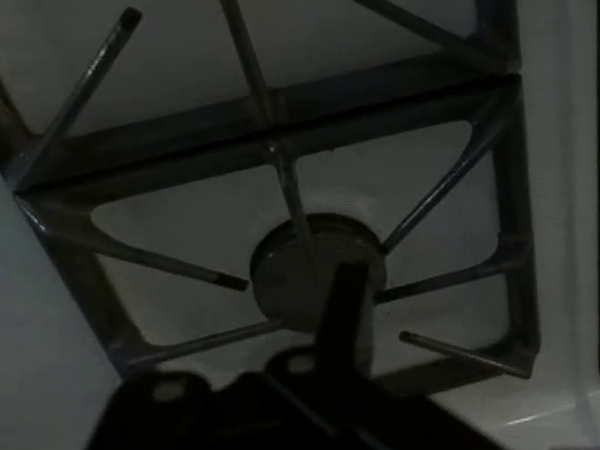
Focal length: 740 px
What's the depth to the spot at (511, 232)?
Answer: 45 cm
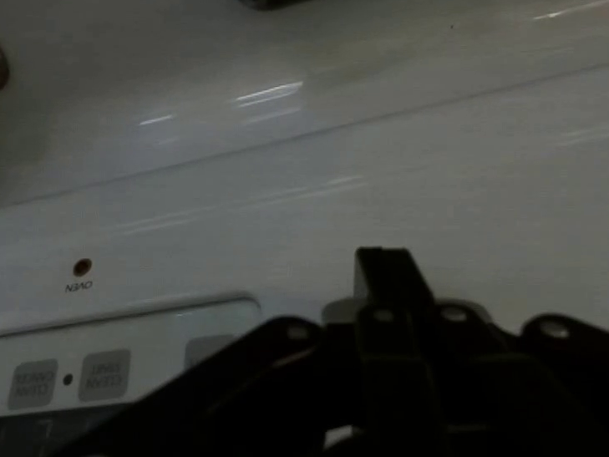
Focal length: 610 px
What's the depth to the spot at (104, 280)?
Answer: 22 cm
